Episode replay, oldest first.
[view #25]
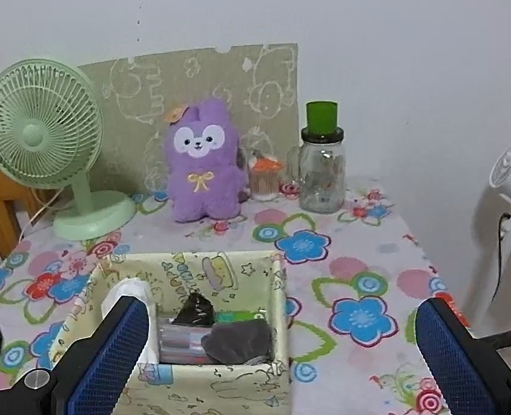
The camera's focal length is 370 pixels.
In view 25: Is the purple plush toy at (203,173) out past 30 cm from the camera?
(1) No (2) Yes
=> 2
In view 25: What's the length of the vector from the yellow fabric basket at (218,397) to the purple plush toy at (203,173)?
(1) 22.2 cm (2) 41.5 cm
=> 2
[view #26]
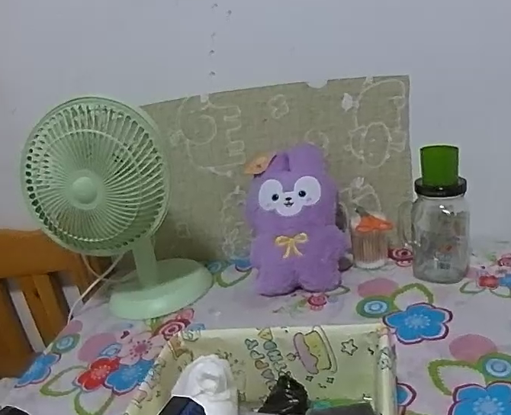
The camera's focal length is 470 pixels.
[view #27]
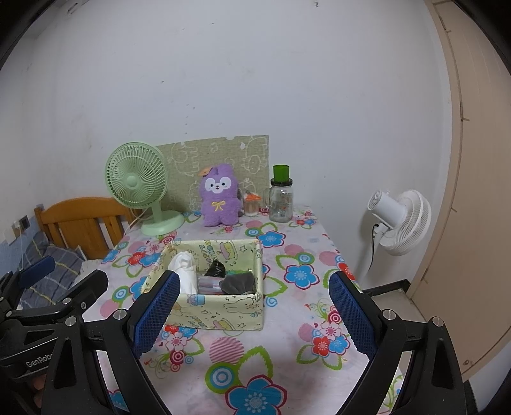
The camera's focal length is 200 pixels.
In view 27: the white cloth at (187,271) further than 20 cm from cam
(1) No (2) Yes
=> 2
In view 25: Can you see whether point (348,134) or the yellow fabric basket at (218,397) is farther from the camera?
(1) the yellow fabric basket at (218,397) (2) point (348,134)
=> 2
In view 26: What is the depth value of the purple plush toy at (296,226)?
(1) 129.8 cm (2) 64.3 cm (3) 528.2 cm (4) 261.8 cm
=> 2
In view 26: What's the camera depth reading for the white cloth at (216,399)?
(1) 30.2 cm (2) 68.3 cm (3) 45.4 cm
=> 1
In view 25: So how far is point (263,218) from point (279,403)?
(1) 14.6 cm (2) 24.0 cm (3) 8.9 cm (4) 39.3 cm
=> 4
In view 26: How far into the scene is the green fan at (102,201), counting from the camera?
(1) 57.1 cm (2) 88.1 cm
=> 1
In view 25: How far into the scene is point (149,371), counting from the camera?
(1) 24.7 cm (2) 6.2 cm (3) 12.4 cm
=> 1
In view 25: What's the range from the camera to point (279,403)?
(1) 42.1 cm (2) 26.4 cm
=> 2
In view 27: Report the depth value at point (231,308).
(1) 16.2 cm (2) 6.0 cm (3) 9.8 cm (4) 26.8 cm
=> 4
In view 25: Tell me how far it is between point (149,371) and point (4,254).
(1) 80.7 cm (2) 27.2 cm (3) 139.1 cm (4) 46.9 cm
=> 1
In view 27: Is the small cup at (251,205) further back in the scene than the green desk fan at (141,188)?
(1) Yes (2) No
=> 1
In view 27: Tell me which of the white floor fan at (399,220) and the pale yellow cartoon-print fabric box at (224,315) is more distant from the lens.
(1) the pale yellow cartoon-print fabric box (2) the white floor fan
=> 2
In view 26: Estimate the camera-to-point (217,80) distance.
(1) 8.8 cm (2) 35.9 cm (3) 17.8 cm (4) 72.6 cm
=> 4
